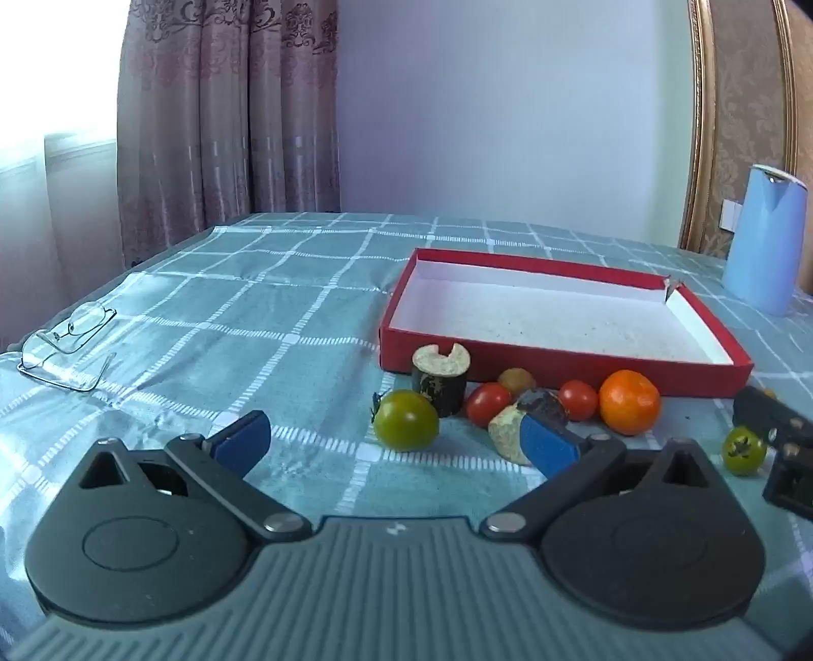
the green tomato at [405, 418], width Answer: Around 3.5 cm across.
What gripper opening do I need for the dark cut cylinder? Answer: About 3.3 cm across.
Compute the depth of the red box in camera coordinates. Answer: Close to 33.1 cm.
